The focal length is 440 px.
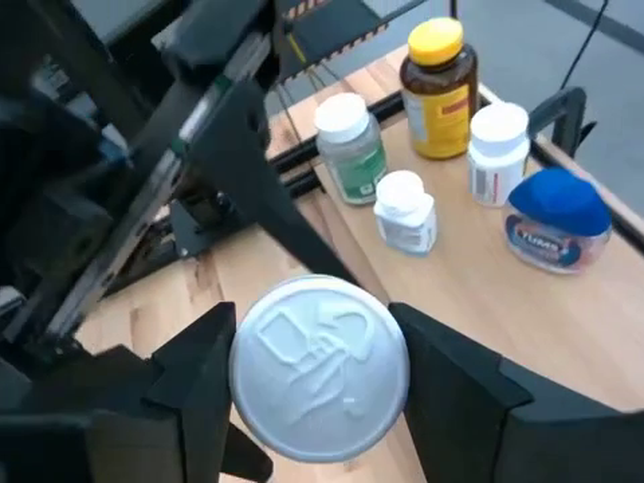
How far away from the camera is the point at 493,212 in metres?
0.454

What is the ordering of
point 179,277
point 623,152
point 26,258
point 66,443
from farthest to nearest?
point 623,152
point 179,277
point 26,258
point 66,443

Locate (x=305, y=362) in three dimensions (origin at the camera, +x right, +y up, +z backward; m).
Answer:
(-0.004, -0.025, -0.089)

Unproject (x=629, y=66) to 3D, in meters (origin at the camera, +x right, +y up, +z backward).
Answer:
(1.081, 0.619, -1.663)

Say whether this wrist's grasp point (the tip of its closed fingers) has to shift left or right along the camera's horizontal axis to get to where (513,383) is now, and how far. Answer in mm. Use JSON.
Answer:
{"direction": "right", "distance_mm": 30}

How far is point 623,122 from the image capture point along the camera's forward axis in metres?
1.547

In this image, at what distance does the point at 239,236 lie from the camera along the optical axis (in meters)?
0.595

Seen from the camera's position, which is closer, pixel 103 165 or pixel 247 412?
pixel 247 412

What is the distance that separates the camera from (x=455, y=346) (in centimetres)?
8.2

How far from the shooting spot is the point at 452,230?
0.457 m

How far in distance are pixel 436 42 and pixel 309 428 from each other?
0.404 metres

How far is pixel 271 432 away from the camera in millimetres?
89

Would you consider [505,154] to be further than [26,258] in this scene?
Yes

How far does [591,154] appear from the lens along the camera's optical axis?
151.7 centimetres

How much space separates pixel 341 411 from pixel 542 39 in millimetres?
2151

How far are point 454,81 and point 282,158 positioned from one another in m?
0.274

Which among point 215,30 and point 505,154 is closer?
point 215,30

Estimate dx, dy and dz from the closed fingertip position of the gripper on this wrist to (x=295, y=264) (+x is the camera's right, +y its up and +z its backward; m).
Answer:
(-0.032, -0.010, -0.431)

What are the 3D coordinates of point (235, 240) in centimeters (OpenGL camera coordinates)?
(-12.0, 0.1, -59.4)

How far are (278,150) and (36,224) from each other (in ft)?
1.838

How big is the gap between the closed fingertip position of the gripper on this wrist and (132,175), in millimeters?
74

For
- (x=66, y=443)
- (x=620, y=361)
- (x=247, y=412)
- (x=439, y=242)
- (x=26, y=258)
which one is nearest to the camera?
(x=66, y=443)

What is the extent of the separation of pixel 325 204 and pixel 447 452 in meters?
0.509

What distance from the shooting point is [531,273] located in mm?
410

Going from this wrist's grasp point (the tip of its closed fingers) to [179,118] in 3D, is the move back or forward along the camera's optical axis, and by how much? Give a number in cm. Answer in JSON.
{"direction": "forward", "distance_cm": 1.8}

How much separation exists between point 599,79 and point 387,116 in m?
1.439

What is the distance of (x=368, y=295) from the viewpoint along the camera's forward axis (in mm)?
90
